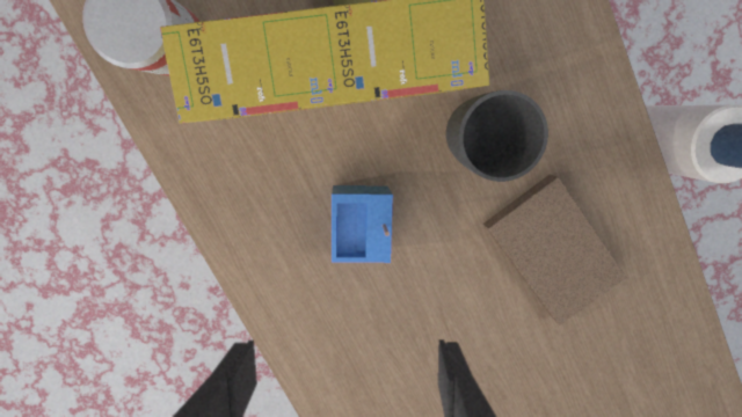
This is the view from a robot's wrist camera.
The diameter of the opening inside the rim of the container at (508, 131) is 8.0 cm.
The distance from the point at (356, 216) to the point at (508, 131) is 20.0 cm.
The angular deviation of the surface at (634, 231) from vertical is 90°.
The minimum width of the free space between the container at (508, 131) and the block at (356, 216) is 7.8 cm.
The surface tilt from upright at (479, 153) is 90°.
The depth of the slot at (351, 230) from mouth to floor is 1.6 cm.
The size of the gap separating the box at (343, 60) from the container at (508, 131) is 1.6 cm.
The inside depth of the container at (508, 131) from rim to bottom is 8.2 cm.
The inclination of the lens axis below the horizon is 78°.
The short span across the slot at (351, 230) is 3.2 cm.
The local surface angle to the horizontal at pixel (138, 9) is 0°.
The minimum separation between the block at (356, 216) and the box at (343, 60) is 8.8 cm.
